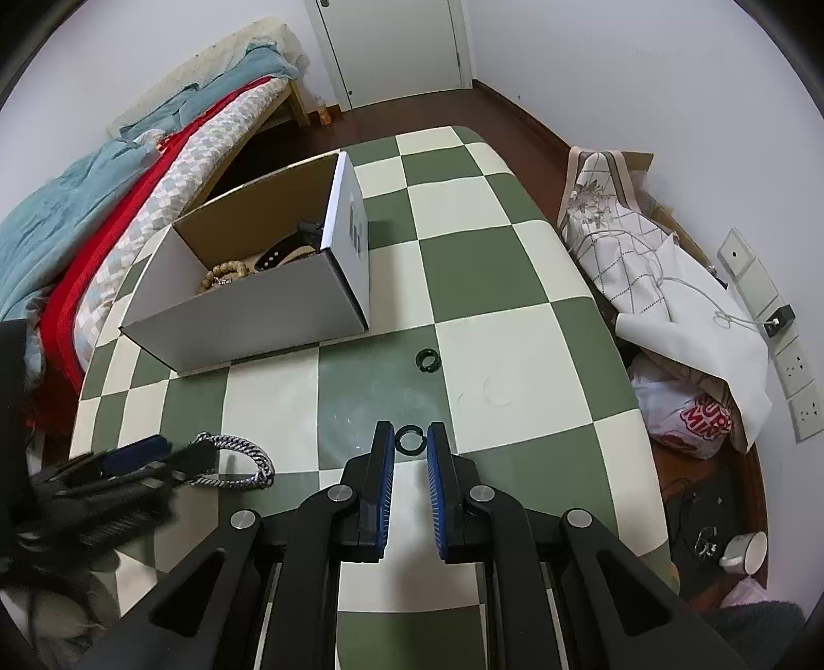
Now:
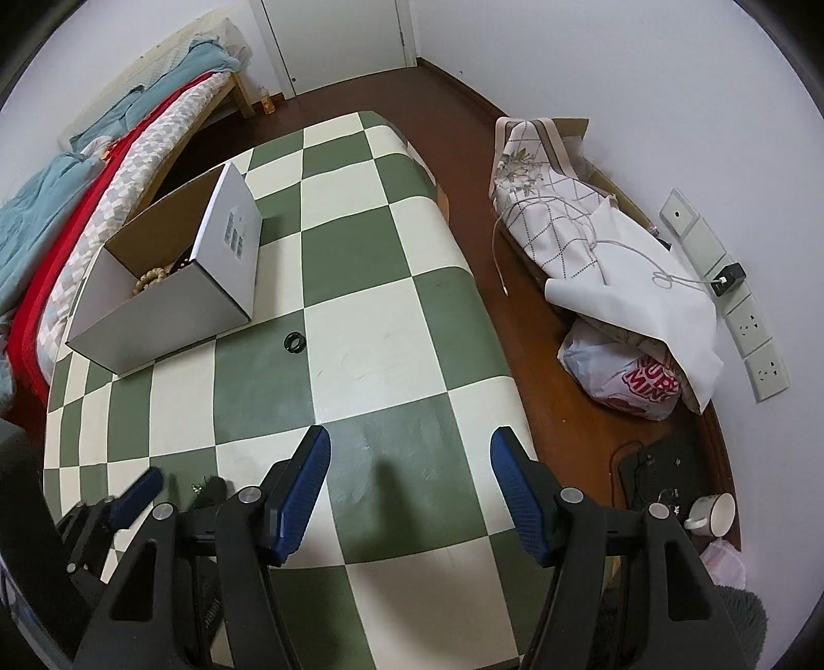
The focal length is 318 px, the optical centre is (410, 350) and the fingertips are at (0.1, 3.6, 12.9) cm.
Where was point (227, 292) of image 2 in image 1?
[353, 292]
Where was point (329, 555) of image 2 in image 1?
[465, 592]
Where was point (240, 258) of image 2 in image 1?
[359, 258]
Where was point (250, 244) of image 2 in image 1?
[363, 244]
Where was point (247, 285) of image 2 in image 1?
[365, 290]
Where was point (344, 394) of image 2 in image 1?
[488, 422]
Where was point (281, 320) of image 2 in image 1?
[405, 334]
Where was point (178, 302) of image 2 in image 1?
[287, 296]
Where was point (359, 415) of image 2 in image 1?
[507, 445]
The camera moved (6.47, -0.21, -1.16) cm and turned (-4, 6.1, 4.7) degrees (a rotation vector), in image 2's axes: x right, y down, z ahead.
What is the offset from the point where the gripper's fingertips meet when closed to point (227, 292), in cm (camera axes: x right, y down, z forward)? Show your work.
Match in image 1: (353, 292)
Lens distortion: too large to triangulate
Depth ≈ 17.7 cm
Right of the camera ≈ -11.7 cm
Down from the camera ≈ -3.7 cm
From the fingertips = (right, down, depth) - fingertips = (-11.7, -3.7, 17.7) - (0.1, 3.6, 12.9) = (-11.8, -7.3, 4.8) cm
Between the fingers? no
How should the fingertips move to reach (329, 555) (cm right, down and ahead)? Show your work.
Match in image 1: (465, 592)
Lens distortion: too large to triangulate
Depth ≈ 14.1 cm
Right of the camera ≈ -4.3 cm
Down from the camera ≈ 11.0 cm
From the fingertips = (right, down, depth) - fingertips = (-4.3, 11.0, 14.1) - (0.1, 3.6, 12.9) = (-4.4, 7.4, 1.2) cm
Between the fingers? no
